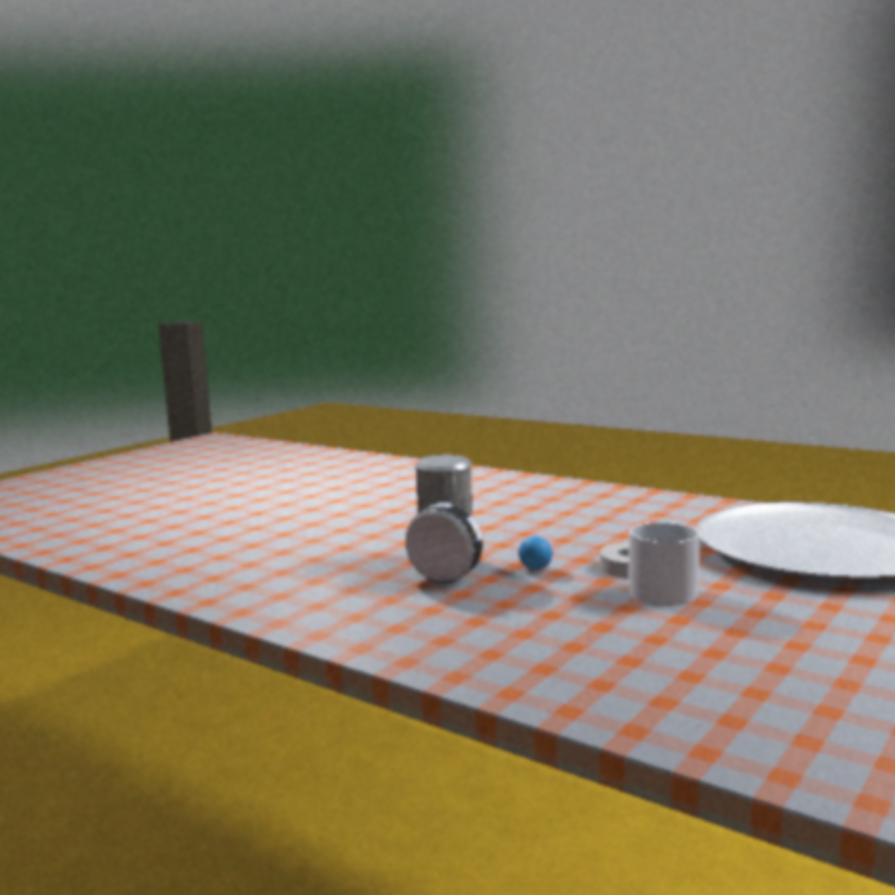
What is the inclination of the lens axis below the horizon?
12°
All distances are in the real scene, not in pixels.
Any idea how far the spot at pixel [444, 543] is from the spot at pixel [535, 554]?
10.7 centimetres
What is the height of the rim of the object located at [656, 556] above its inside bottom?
6.3 centimetres
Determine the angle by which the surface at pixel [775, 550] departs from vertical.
90°
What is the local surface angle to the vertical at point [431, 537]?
0°
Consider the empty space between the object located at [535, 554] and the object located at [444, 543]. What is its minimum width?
4.9 centimetres
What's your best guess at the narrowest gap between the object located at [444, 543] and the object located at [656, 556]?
15.8 centimetres
